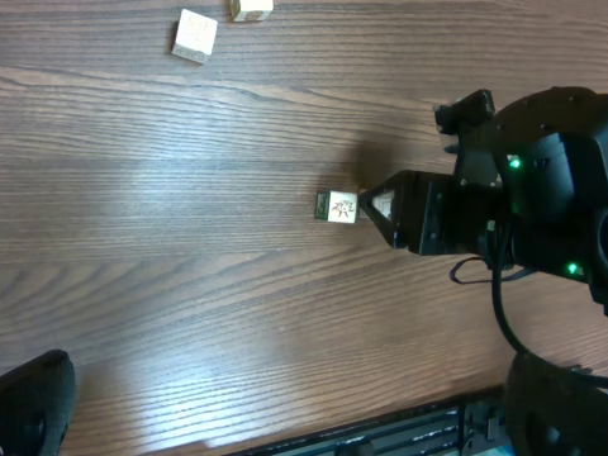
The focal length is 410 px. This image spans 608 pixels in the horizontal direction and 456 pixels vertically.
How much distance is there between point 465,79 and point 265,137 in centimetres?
26.5

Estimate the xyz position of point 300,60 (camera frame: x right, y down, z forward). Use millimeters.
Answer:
(-3, -167, 409)

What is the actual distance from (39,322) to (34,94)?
188 mm

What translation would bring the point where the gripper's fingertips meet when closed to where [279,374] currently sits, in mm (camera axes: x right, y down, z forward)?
(-20, 119, 334)

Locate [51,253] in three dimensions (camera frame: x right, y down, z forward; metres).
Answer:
(-0.211, 0.022, 0.332)

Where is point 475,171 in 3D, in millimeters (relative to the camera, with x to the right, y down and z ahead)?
(138, -45, 337)

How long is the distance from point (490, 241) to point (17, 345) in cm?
38.6

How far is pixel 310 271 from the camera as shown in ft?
1.426

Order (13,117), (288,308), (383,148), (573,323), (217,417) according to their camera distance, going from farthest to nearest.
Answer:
1. (573,323)
2. (383,148)
3. (288,308)
4. (13,117)
5. (217,417)

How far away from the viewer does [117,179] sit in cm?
34.8

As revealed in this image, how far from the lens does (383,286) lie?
18.68 inches

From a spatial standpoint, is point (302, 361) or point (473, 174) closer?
point (473, 174)

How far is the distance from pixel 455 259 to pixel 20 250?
18.12 inches

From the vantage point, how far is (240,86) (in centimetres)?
38.6

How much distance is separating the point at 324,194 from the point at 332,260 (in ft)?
0.244

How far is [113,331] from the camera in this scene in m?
0.358

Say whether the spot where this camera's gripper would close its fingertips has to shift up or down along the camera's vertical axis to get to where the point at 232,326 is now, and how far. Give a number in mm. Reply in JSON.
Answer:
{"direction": "down", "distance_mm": 63}

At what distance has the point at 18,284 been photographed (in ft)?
1.063

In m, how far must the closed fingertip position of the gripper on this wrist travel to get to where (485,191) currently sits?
0.273

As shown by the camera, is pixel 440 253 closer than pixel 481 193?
No

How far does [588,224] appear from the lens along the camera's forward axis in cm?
24.4

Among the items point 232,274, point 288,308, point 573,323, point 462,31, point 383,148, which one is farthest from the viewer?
point 573,323

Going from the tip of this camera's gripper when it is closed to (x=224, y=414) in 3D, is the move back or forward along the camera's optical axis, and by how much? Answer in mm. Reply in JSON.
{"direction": "back", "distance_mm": 30}

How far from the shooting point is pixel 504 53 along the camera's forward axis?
0.520 meters

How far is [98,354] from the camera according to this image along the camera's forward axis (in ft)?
1.161

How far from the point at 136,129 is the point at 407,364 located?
1.298 ft

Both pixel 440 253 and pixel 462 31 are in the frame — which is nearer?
pixel 440 253
